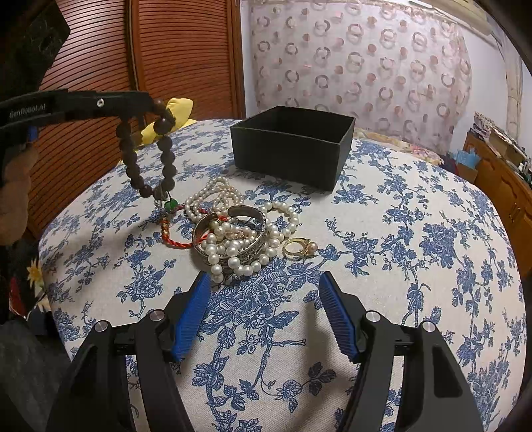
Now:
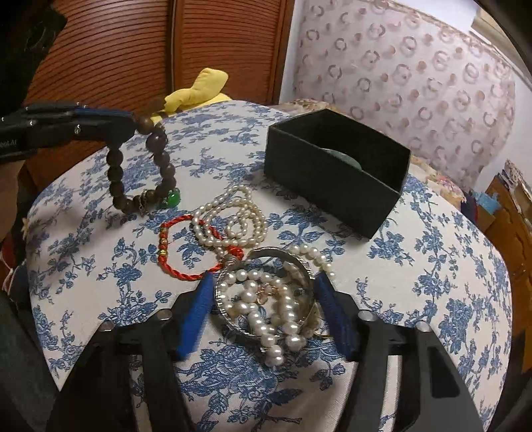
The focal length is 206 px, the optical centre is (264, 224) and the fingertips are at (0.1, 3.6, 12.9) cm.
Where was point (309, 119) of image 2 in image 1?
[264, 117]
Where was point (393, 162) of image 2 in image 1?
[336, 126]
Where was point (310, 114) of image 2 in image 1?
[263, 112]
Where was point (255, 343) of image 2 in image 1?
[248, 278]
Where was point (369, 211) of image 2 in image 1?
[321, 167]
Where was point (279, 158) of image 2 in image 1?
[244, 149]
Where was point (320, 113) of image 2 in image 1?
[273, 110]
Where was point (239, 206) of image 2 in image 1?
[220, 191]
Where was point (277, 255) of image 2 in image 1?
[253, 213]
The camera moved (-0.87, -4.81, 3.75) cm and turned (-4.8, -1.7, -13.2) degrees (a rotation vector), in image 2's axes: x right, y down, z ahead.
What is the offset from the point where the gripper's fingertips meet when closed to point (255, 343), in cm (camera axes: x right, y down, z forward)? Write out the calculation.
Match in image 1: (248, 278)
Lens distortion: too large to triangulate
Depth ≈ 10.9 cm
Right of the camera ≈ -0.6 cm
Down from the camera ≈ 7.2 cm
Offset = (right, down, depth) - fingertips = (-0.6, 7.2, 10.9) - (0.1, 3.6, 12.9) = (-0.7, 3.6, -2.0) cm
Between the fingers? no
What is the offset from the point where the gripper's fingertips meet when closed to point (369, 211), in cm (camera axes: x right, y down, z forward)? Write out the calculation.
Match in image 1: (321, 167)
Lens distortion: small
Corrected for the turn = (321, 167) rotated by (4.8, 1.7, 13.2) degrees = (343, 163)
Disparity in y = 163 - 211 = -48 px
Pixels from centre = 163 - 224 = -61 px
Depth = (focal length · move down - pixels from centre · move ahead) / disparity = (206 · (-4.81) - (-61) · 3.75) / (-48) = (-990.86 - (-228.75)) / (-48) = -762.11 / (-48) = 15.9 cm
Right of the camera ≈ 8.9 cm
Down from the camera ≈ -1.1 cm
Offset = (right, down, depth) - fingertips = (8.9, -1.1, 15.9) - (0.1, 3.6, 12.9) = (8.8, -4.7, 3.0) cm
Between the fingers? no
